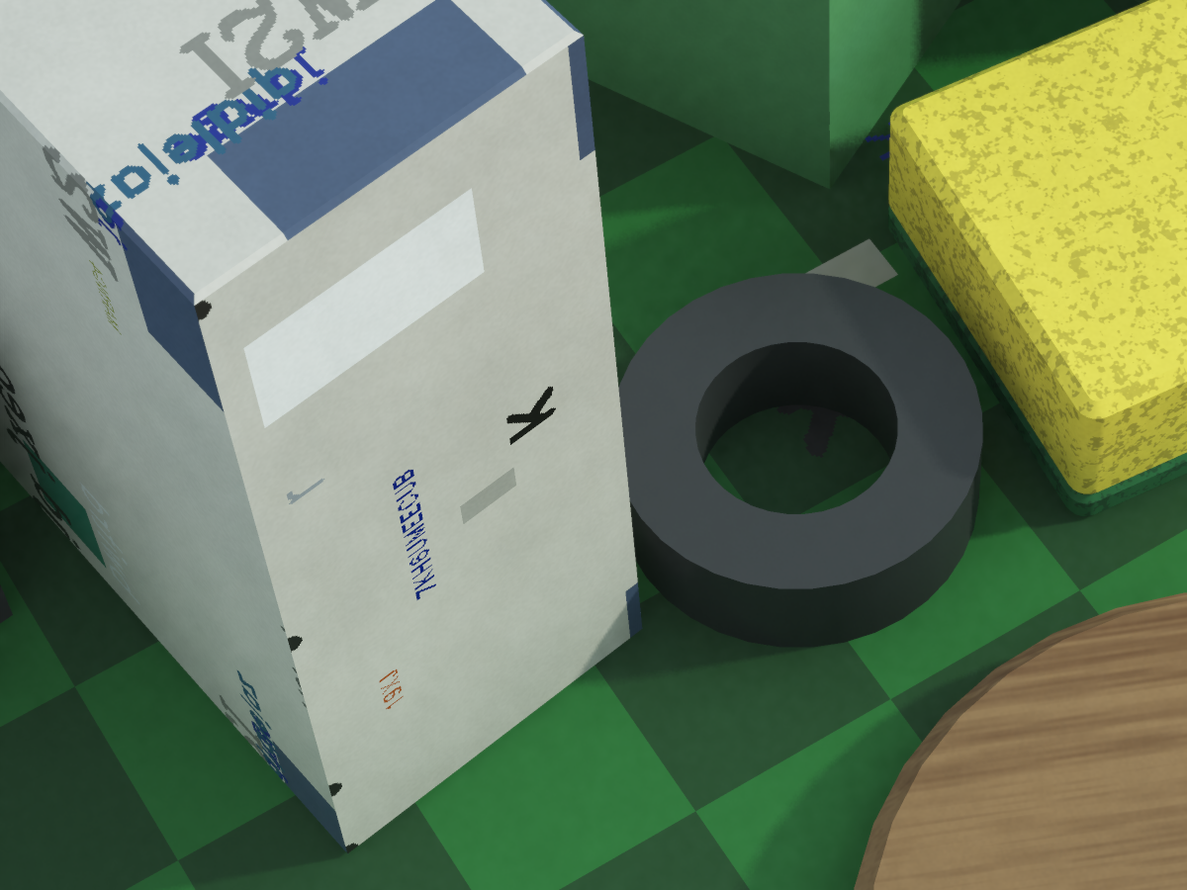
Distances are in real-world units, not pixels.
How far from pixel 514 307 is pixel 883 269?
143 millimetres

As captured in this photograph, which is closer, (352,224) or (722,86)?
(352,224)

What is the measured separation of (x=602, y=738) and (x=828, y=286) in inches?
3.25

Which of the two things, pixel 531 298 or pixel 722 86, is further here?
pixel 722 86

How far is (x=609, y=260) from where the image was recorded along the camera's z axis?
1.964 feet

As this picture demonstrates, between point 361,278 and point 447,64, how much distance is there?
0.028m

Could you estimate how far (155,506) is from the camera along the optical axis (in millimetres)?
502

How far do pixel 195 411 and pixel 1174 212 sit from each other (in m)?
0.184

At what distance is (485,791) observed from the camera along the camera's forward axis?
1.798ft

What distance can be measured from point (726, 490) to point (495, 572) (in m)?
0.054

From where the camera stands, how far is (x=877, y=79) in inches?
23.65

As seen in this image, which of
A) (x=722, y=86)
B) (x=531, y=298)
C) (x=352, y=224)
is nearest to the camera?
(x=352, y=224)

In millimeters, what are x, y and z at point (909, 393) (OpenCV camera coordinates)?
(50, -8, 559)

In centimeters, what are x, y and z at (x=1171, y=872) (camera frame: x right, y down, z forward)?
(8.5, 6.3, 51.9)

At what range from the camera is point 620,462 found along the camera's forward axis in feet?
1.692

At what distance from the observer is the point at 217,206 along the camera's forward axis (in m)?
0.420

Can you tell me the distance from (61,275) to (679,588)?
13.4 centimetres

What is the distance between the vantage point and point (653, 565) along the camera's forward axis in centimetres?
55.9

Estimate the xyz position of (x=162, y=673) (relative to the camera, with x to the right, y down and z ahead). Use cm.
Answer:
(-6.9, 3.6, 56.2)

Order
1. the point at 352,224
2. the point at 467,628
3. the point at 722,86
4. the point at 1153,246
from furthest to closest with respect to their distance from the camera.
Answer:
the point at 722,86
the point at 1153,246
the point at 467,628
the point at 352,224

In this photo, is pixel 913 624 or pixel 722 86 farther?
pixel 722 86

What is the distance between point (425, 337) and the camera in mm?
454

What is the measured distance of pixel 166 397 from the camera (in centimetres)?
45.4
